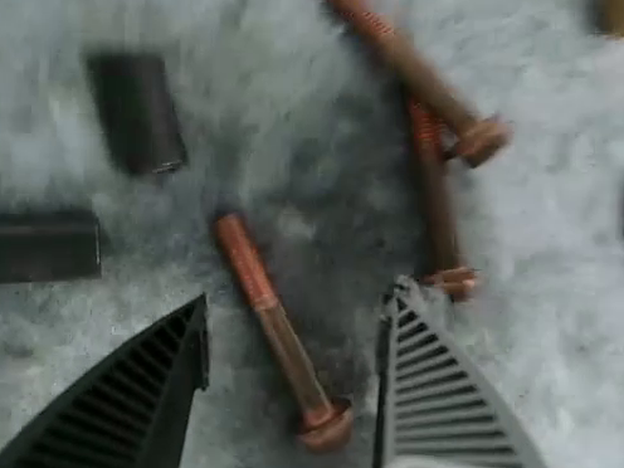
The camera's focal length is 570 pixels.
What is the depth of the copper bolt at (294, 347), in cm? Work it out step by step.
Real size ≈ 7.7 cm
Edge pixels: (238, 215), (336, 445)
Size in pixels = sqrt((336 - 238)^2 + (445 - 215)^2) = 250 px
Distance = focal length * real size / size in pixels = 570 * 7.7 / 250 = 17.6 cm
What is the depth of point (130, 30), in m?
0.18
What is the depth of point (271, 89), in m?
0.19
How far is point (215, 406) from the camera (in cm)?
18.1
